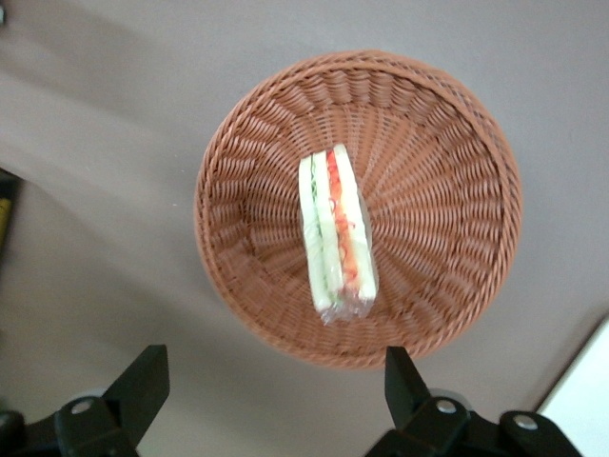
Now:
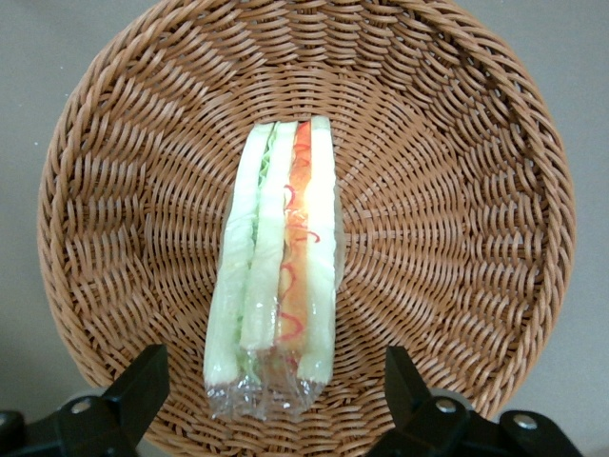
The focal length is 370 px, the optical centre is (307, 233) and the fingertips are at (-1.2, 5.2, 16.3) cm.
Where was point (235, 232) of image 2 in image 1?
[309, 233]
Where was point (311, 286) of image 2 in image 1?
[356, 253]
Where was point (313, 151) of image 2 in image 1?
[339, 170]
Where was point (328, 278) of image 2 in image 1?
[364, 246]
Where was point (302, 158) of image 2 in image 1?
[334, 176]
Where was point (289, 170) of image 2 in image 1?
[329, 187]
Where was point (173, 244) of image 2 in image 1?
[262, 216]
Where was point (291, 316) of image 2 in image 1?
[349, 270]
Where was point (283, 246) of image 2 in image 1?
[336, 235]
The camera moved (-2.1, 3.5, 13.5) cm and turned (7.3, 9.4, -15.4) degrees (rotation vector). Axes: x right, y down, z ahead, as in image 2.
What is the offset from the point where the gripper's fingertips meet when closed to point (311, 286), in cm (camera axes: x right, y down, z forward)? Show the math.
Same point in image 1: (356, 253)
Lens distortion: small
Corrected for the turn = (356, 253) rotated by (-7.3, -9.4, 15.4) degrees = (282, 304)
Shift in x = 282 - 311 = -29 px
Pixels from centre = 282 - 307 = -25 px
Depth = (focal length * move right - pixels from centre * move ahead) / shift = (370 * (-2.1) - (-25) * 13.5) / (-29) = (-777 - (-337.5)) / (-29) = -439.5 / (-29) = 15.2 cm
Right of the camera = (x - centre x) * depth / focal length = (311 - 307) * 15.2 / 370 = 0.2 cm
Down from the camera = (y - centre y) * depth / focal length = (286 - 233) * 15.2 / 370 = 2.2 cm
From the fingertips = (right, down, depth) - fingertips = (0.2, 2.2, 15.2) - (-1.2, 5.2, 16.3) = (1.4, -3.0, -1.1) cm
Would the fingertips close on that exact spot? no
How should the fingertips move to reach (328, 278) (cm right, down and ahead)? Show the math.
Same point in image 1: (364, 246)
Lens distortion: small
Corrected for the turn = (364, 246) rotated by (-7.3, -9.4, 15.4) degrees = (292, 299)
Shift in x = 292 - 328 = -36 px
Pixels from centre = 292 - 307 = -15 px
Depth = (focal length * move right - pixels from centre * move ahead) / shift = (370 * (-2.1) - (-15) * 13.5) / (-36) = (-777 - (-202.5)) / (-36) = -574.5 / (-36) = 16.0 cm
Right of the camera = (x - centre x) * depth / focal length = (328 - 307) * 16.0 / 370 = 0.9 cm
Down from the camera = (y - centre y) * depth / focal length = (278 - 233) * 16.0 / 370 = 1.9 cm
From the fingertips = (right, down, depth) - fingertips = (0.9, 1.9, 16.0) - (-1.2, 5.2, 16.3) = (2.1, -3.3, -0.3) cm
Would the fingertips close on that exact spot? no
